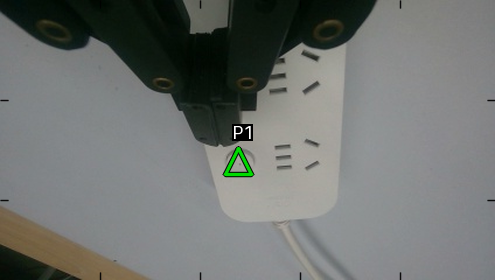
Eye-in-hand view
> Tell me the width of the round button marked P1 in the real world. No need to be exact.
14 millimeters
